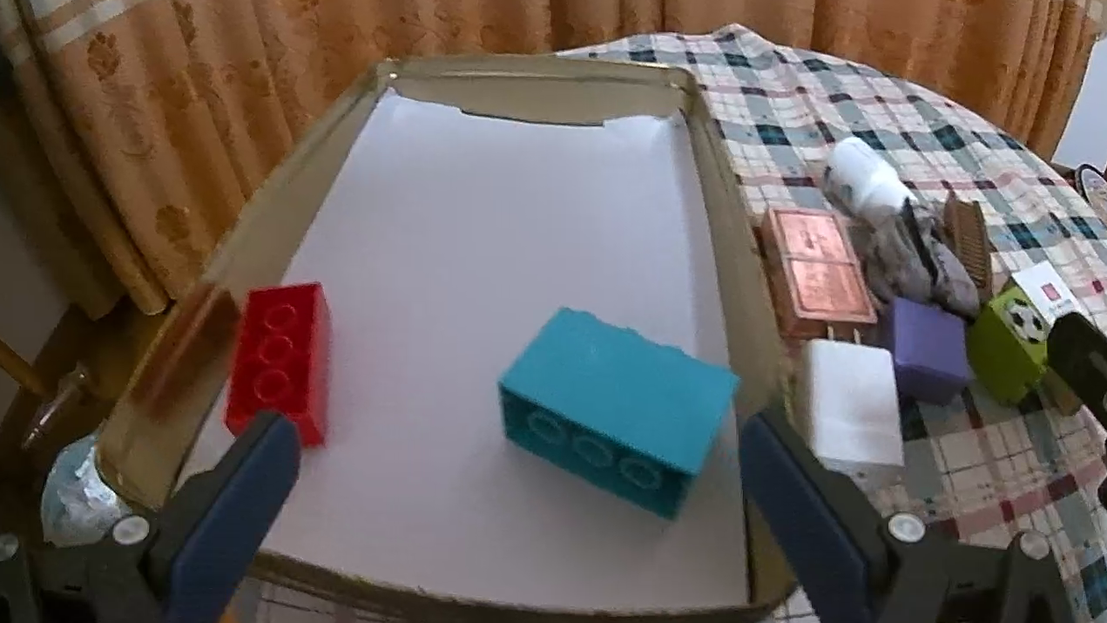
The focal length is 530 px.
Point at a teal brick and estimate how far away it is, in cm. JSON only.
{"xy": [615, 409], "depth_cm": 14.4}
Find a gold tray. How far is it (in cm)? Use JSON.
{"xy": [733, 226], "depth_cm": 20.3}
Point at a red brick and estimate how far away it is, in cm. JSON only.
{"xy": [280, 360], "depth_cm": 17.6}
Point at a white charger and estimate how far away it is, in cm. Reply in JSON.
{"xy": [851, 409], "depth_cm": 15.5}
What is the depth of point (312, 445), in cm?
16.7
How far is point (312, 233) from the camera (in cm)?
25.2
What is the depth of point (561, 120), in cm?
32.7
